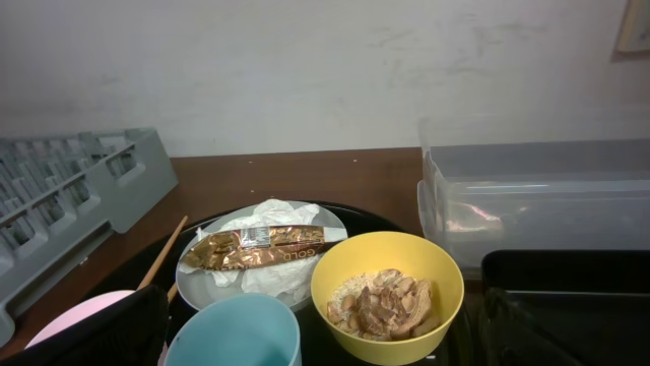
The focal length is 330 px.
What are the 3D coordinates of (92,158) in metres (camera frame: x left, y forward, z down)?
(0.414, 0.590, -0.044)

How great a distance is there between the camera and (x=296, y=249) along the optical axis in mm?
343

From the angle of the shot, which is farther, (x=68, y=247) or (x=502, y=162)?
(x=502, y=162)

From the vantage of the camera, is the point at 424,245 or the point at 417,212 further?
the point at 417,212

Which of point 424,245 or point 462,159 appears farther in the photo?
point 462,159

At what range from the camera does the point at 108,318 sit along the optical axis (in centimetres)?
7.1

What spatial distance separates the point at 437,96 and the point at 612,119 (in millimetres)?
280

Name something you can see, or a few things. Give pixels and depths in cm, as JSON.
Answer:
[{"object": "gold foil wrapper", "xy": [259, 245], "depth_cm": 34.1}, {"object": "crumpled napkin", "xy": [266, 216], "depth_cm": 41.9}]

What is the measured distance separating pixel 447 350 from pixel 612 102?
517 millimetres

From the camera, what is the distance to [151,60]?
1.999 ft

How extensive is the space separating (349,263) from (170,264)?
0.213 meters

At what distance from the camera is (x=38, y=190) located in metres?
0.579

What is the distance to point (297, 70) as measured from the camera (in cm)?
57.5

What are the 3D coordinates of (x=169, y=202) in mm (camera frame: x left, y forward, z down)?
(247, 530, 33)

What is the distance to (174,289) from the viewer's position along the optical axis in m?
0.343

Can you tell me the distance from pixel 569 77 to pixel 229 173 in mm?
582

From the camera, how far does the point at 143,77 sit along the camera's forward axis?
62.8 centimetres

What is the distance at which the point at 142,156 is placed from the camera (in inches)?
20.13
